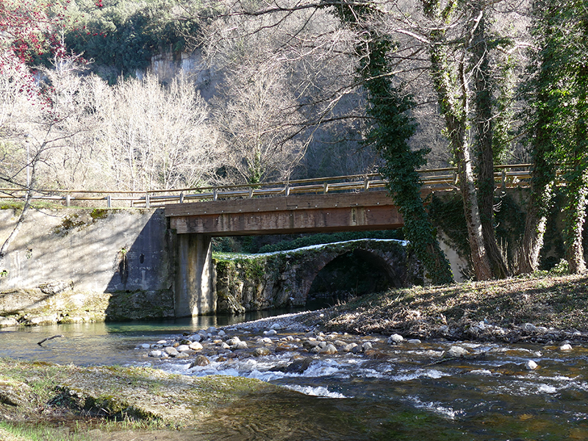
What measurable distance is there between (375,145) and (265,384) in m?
10.8

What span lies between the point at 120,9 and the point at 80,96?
16.1 meters

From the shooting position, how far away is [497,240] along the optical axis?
1615 centimetres

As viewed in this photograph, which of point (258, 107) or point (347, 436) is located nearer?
point (347, 436)

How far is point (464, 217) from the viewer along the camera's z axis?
16194 mm

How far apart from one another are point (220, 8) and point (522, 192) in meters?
10.3

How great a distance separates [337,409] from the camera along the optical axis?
5693 millimetres

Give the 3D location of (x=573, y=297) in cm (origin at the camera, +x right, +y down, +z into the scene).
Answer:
(548, 150, 1041)

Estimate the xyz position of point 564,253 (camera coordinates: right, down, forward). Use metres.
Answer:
(8.00, 0.97, 15.73)

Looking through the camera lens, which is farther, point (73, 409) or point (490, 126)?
point (490, 126)

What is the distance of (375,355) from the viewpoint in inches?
343

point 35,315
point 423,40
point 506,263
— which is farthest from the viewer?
point 35,315

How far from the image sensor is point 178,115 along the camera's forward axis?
30924 millimetres

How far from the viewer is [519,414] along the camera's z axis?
17.4 feet

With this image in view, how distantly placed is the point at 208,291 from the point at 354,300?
1107 centimetres

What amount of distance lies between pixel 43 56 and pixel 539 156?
116ft

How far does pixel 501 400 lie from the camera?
18.9ft

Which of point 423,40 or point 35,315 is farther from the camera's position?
point 35,315

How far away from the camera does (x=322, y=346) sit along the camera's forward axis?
972 centimetres

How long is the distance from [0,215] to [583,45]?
786 inches

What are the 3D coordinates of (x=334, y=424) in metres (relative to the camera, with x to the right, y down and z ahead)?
(0.39, 1.98, 5.18)

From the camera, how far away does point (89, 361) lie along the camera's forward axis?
9945 millimetres

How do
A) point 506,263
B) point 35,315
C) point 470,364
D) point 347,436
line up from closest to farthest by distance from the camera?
point 347,436
point 470,364
point 506,263
point 35,315
